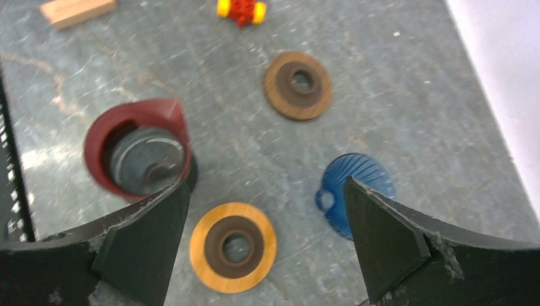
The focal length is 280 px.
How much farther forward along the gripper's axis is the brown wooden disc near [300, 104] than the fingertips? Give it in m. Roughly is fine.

0.21 m along the approach axis.

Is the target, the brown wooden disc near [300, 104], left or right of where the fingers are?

Easy: right.

